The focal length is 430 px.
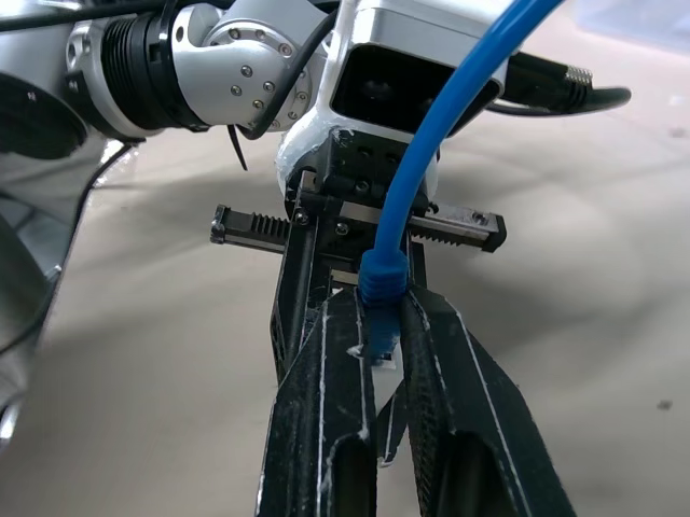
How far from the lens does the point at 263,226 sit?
15.3cm

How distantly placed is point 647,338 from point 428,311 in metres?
0.140

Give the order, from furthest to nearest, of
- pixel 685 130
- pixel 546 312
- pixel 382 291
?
pixel 685 130 → pixel 546 312 → pixel 382 291

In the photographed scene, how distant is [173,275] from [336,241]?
136mm

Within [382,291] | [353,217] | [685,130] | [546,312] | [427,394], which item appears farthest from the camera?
[685,130]

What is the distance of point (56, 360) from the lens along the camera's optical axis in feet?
0.691

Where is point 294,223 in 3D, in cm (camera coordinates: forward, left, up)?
(14.0, 1.4, 1.1)

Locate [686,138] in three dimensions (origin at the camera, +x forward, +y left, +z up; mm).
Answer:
(247, -204, 70)

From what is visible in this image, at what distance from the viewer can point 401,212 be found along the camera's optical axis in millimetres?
85

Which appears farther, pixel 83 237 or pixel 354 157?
pixel 83 237

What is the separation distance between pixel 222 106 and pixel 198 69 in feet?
0.066

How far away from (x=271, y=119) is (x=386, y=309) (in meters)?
0.149

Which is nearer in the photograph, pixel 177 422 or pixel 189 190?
pixel 177 422

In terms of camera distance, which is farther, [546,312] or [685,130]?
[685,130]

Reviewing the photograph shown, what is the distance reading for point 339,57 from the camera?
12.3cm

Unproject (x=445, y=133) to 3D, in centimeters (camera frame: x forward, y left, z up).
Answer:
(7.4, -1.9, 2.2)

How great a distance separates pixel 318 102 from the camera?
0.144 m

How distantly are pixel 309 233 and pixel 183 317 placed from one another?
0.111 meters

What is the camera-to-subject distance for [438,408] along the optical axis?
6.1cm

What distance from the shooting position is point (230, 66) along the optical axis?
0.195m

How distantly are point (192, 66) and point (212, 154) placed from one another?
0.447 feet

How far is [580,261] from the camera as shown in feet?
0.654

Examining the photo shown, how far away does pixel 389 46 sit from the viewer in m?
0.108
